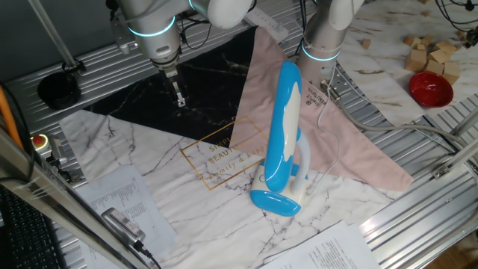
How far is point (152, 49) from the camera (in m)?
0.739
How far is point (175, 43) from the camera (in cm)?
75.8
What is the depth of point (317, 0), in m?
0.957
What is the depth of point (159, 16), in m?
0.672
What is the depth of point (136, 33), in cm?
71.3
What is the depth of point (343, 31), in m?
1.015
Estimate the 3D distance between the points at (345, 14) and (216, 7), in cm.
47.5
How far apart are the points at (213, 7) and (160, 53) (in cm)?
18.9
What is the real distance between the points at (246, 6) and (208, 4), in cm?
7.8
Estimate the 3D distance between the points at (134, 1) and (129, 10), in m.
0.028
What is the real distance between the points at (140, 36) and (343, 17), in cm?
56.3
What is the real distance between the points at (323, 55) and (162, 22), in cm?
58.1
